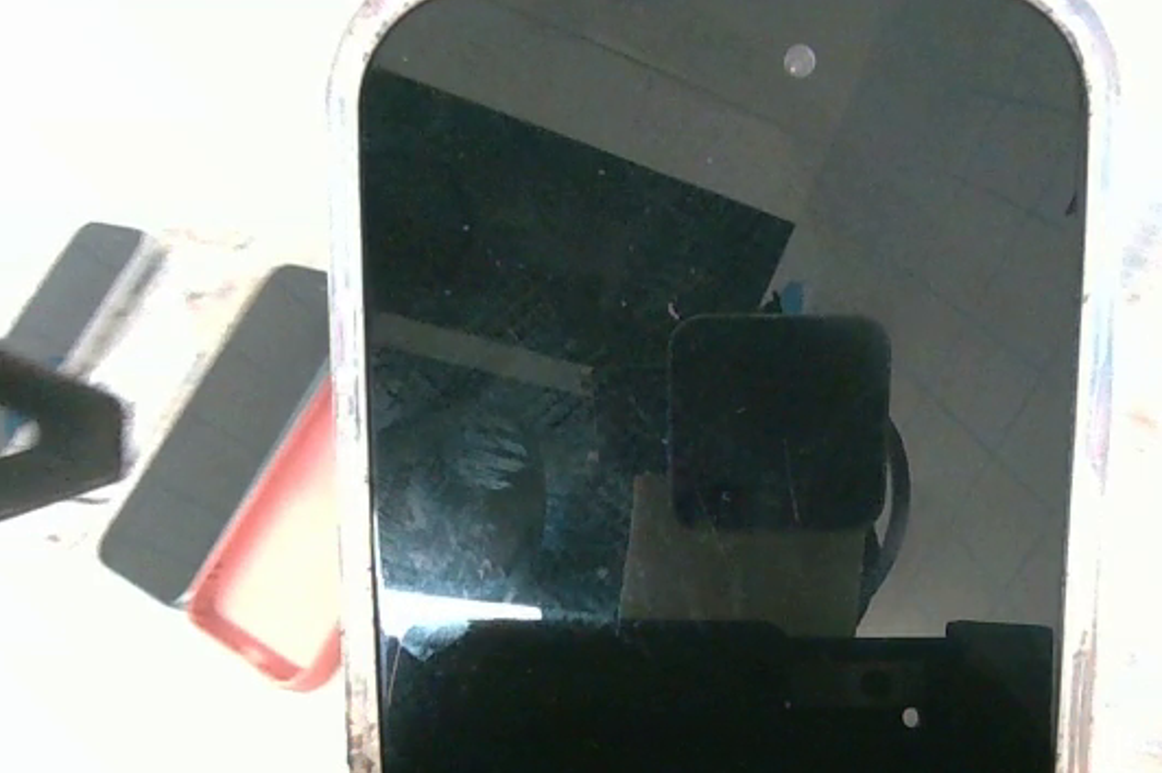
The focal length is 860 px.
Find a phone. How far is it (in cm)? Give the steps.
Location: (710, 357)
Opposite edges: (341, 514), (1069, 514)
Span in pixels = 1069 − 341 = 728 px
True span ≈ 7.1 cm
Distance from the camera = focal length × true span / span in pixels = 860 × 7.1 / 728 = 8.4 cm
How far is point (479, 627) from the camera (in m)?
0.08
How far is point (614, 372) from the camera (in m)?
0.08
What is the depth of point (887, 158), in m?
0.08
